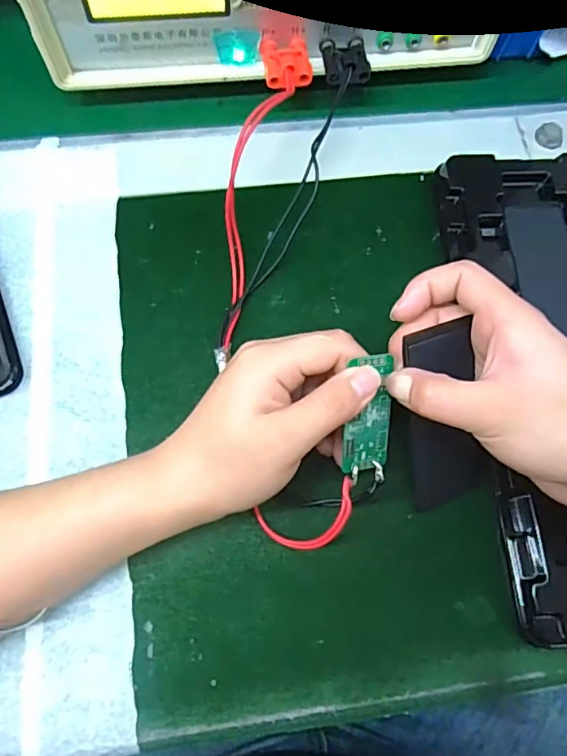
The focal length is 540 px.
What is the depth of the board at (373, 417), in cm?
24.6
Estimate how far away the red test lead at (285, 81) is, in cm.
30.9
